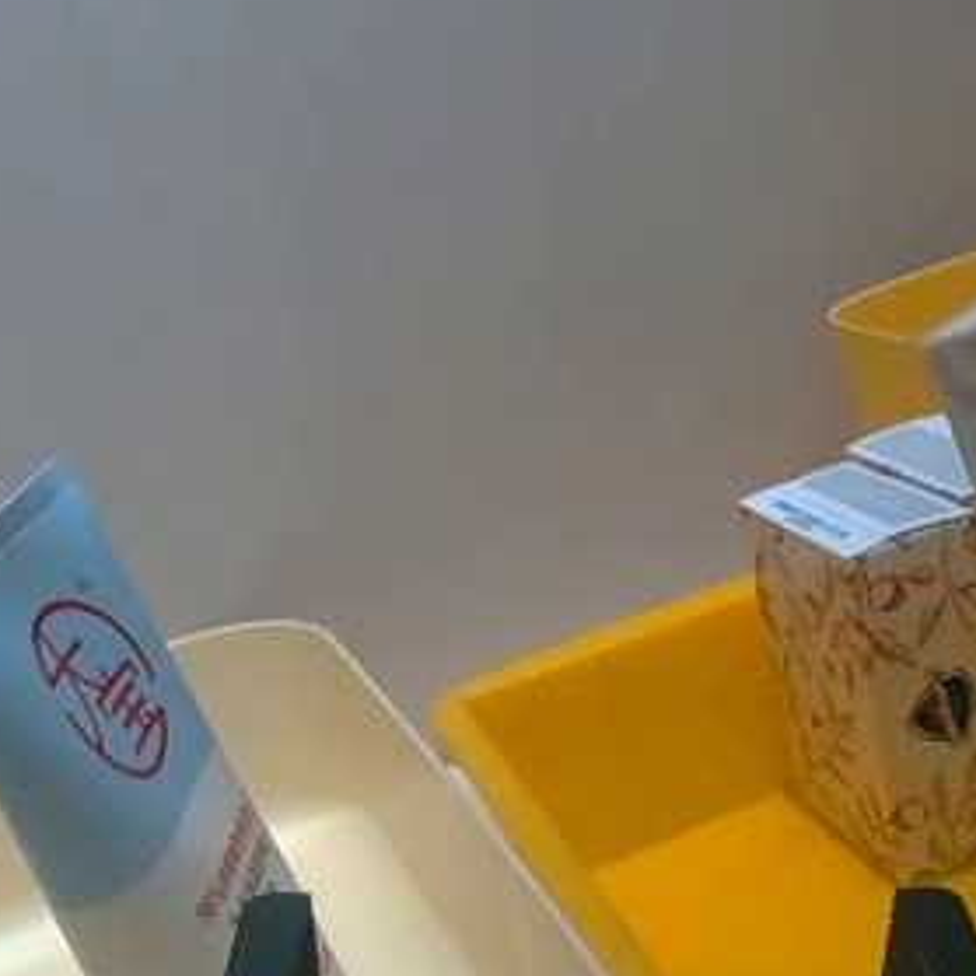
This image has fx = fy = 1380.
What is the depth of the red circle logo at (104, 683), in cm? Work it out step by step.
True size ≈ 3.7 cm
Endpoints: (56, 603), (155, 768)
Size in pixels = √((155 - 56)² + (768 - 603)²) = 192 px
Depth = focal length · true size / size in pixels = 1380 · 3.7 / 192 = 26.6 cm
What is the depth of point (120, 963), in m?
0.257
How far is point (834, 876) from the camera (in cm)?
38.4
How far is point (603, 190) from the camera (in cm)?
47.3
